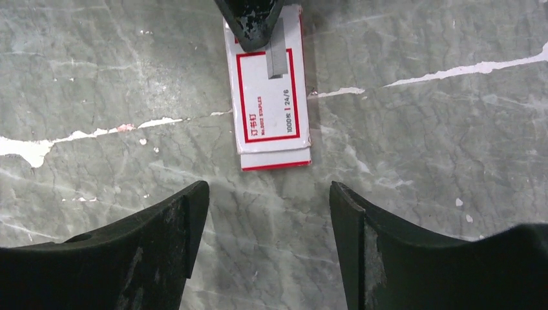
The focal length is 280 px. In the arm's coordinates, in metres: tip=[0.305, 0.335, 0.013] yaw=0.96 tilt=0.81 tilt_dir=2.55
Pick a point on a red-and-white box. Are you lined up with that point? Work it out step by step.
Red-and-white box: pixel (267, 72)
Going straight down, the gripper lands at: (268, 186)
Gap right in the image ≈ 0.000 m
Gap up in the image ≈ 0.059 m
Image right, in the arm's axes = (cos(yaw), sin(yaw)) = (cos(0.96), sin(0.96)) = (0.574, 0.819)
Image up, in the arm's axes = (-sin(yaw), cos(yaw)) = (-0.819, 0.574)
Move = gap right × image right + gap up × image up = 0.000 × (0.574, 0.819) + 0.059 × (-0.819, 0.574) = (-0.048, 0.034) m
Goal = tip + move = (0.305, 0.335) + (-0.048, 0.034) = (0.257, 0.369) m
Distance to move = √((-0.048)² + 0.034²) = 0.059 m
Lined up (within 0.02 m)? 0.059 ≥ 0.02, so no
